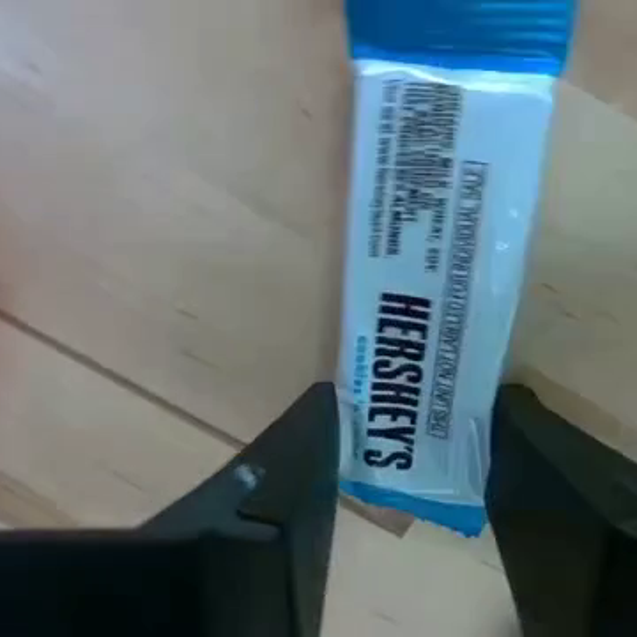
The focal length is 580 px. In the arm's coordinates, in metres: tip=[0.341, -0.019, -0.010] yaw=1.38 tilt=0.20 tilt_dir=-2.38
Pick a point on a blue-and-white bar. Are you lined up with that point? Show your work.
Blue-and-white bar: at (430, 292)
Where the gripper would land: (419, 412)
Error right in the picture ≈ 0.002 m
Error up in the picture ≈ 0.027 m
Picture right, in the arm's axes = (cos(yaw), sin(yaw)) = (cos(1.38), sin(1.38)) = (0.190, 0.982)
Picture up, in the arm's axes = (-sin(yaw), cos(yaw)) = (-0.982, 0.190)
Move = error right × picture right + error up × picture up = 0.002 × (0.190, 0.982) + 0.027 × (-0.982, 0.190) = (-0.026, 0.007) m
New position = tip + move = (0.341, -0.019) + (-0.026, 0.007) = (0.315, -0.012) m
Distance to move = √((-0.026)² + 0.007²) = 0.027 m
Lined up (within 0.02 m)? 0.027 ≥ 0.02, so no
